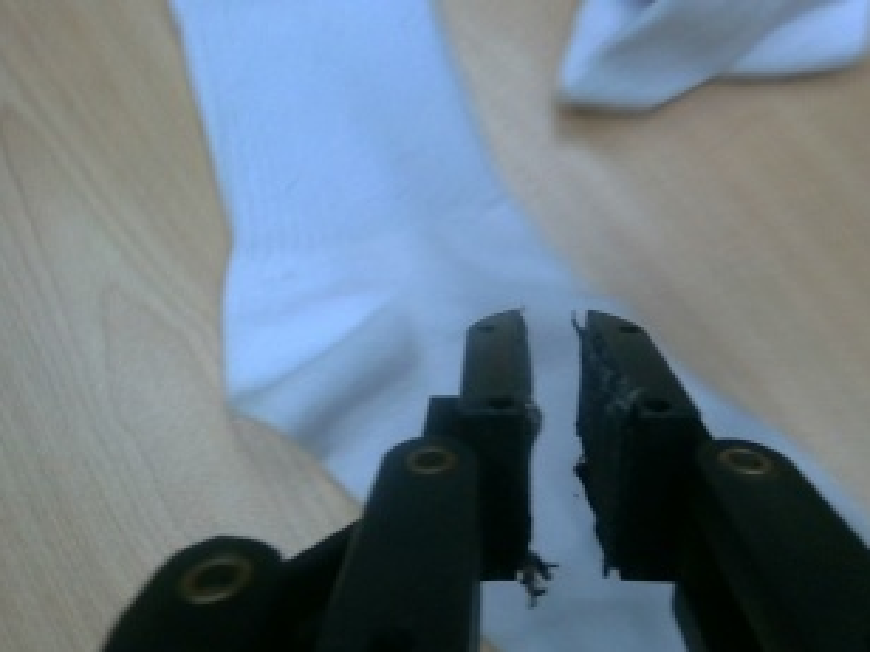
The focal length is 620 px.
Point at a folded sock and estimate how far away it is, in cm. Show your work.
Location: (710, 43)
Endpoints: (563, 56), (860, 56)
Size in pixels = 860 - 563 = 297 px
True size ≈ 9.0 cm
Depth = focal length × true size / size in pixels = 620 × 9.0 / 297 = 18.8 cm
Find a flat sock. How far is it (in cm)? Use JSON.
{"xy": [317, 213], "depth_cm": 16.1}
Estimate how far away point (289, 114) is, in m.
0.166
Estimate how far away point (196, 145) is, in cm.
16.4
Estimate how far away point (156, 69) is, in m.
0.168
